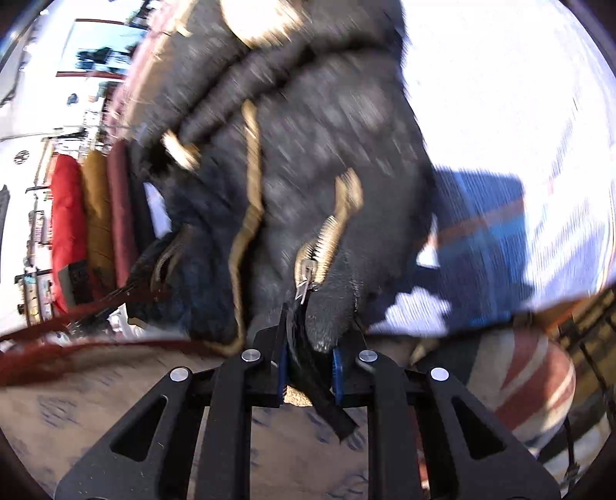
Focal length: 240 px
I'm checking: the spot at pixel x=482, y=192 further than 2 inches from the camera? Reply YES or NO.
YES.
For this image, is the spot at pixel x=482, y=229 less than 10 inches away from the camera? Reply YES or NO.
YES.
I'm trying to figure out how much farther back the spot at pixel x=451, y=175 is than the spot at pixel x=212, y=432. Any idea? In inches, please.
4.5
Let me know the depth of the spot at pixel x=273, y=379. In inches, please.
2.7
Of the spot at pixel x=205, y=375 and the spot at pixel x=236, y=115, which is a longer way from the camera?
spot at pixel x=236, y=115
